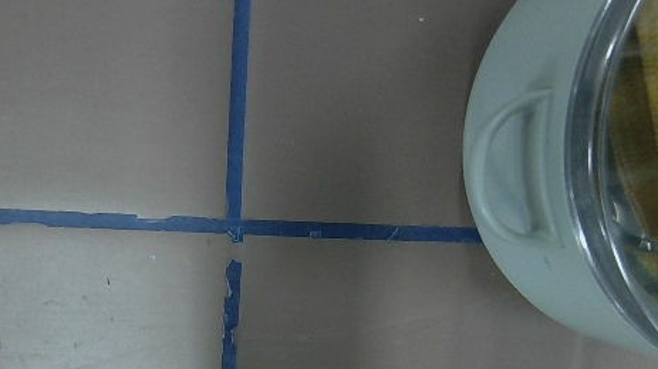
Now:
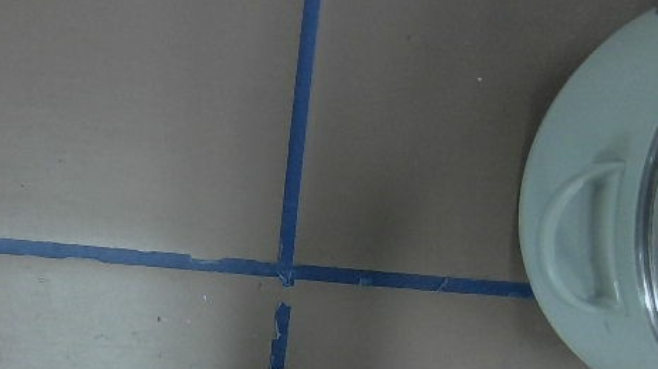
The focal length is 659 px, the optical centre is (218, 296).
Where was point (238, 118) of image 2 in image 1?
[176, 72]
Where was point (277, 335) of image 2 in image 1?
[229, 293]
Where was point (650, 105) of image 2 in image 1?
[577, 27]
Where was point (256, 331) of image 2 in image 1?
[207, 290]
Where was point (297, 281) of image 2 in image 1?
[246, 237]
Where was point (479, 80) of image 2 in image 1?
[420, 21]
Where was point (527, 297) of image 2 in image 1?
[478, 242]
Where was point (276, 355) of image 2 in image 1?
[229, 313]
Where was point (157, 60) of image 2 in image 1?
[89, 15]
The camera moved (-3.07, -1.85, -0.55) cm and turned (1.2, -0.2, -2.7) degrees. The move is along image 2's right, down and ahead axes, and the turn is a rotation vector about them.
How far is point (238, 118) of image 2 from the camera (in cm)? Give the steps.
Same point in image 1: (176, 72)
Lens distortion: small
Corrected for the turn = (176, 72) rotated by (-1.2, 0.2, 2.7) degrees = (189, 86)
Disparity in x = 189 - 238 = -49 px
Pixels from centre = 189 - 218 = -29 px
Depth = (focal length * move right - pixels from centre * move ahead) / disparity = (659 * (-3.07) - (-29) * (-0.55)) / (-49) = (-2023.13 - 15.95) / (-49) = -2039.08 / (-49) = 41.6 cm
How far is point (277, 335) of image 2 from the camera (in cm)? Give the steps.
Same point in image 1: (229, 293)
Lens distortion: small
Corrected for the turn = (229, 293) rotated by (-1.2, 0.2, 2.7) degrees = (231, 307)
Disparity in x = 231 - 277 = -46 px
Pixels from centre = 231 - 218 = 13 px
Depth = (focal length * move right - pixels from centre * move ahead) / disparity = (659 * (-3.07) - 13 * (-0.55)) / (-46) = (-2023.13 - (-7.15)) / (-46) = -2015.98 / (-46) = 43.8 cm
